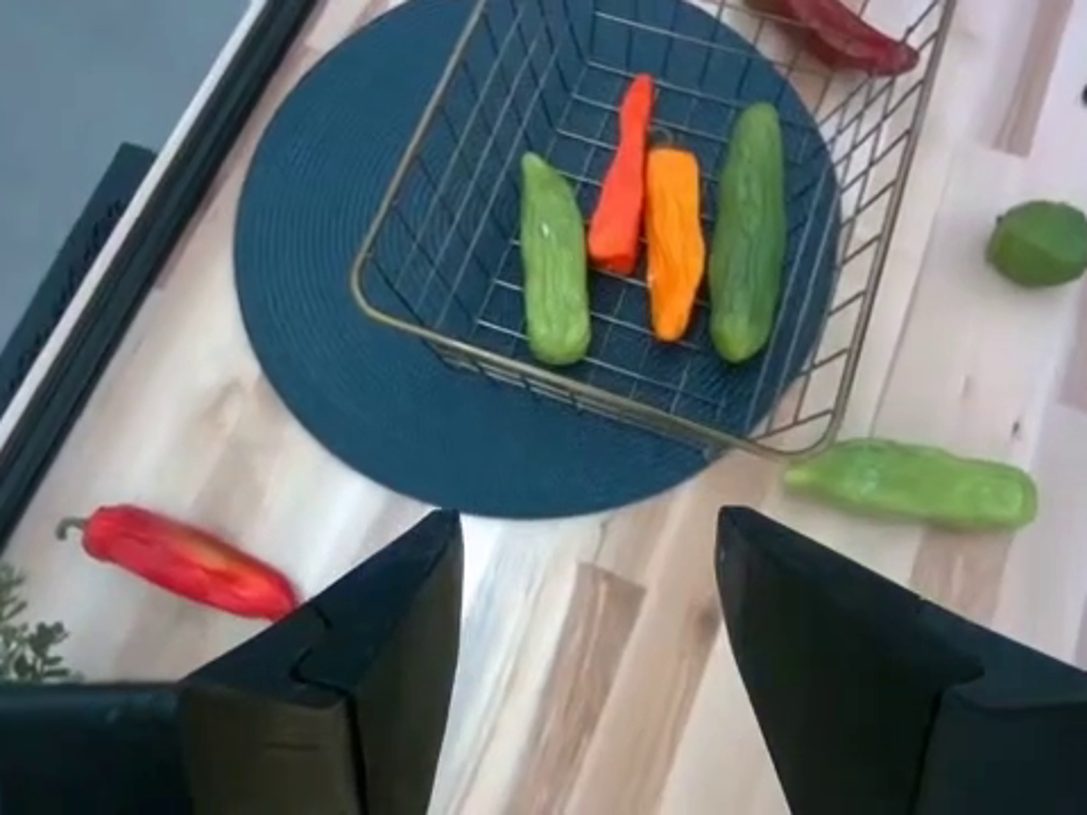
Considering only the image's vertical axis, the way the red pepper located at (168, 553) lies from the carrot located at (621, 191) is down.
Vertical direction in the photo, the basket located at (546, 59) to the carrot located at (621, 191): down.
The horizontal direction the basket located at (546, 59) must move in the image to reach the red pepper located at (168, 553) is left.
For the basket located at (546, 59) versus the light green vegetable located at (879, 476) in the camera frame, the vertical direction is up.
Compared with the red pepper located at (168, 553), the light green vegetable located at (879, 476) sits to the right in the photo.
